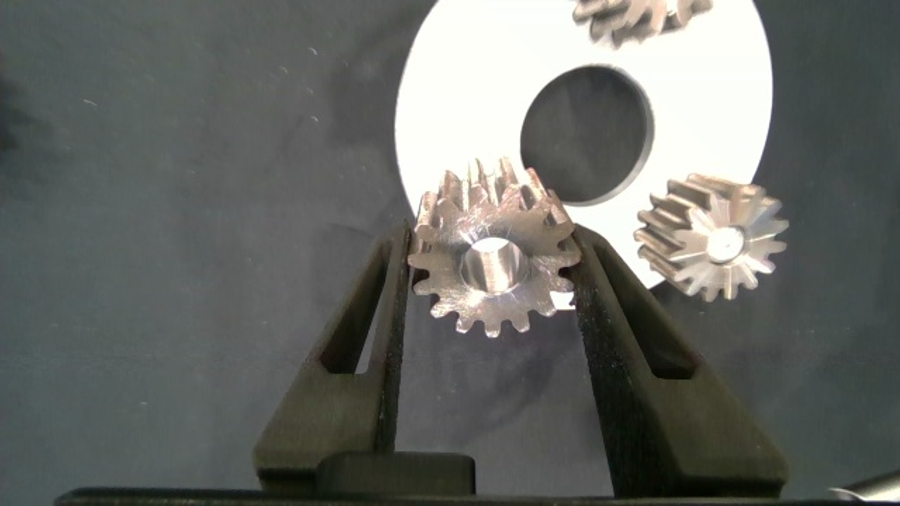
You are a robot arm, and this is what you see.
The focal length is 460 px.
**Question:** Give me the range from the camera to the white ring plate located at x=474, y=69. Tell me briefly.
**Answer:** The white ring plate located at x=474, y=69 sits about 159 millimetres away.

